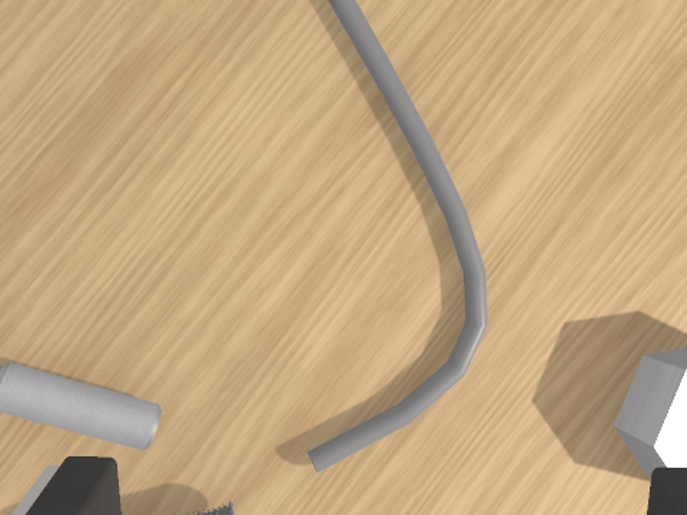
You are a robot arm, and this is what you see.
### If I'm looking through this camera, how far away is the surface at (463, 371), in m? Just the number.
0.222

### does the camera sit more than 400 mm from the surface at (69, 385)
No

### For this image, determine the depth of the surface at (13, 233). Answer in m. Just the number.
0.199

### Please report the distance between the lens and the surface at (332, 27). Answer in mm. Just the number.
212

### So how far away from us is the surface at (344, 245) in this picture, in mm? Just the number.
217

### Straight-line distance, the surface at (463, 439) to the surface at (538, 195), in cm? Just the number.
7.0

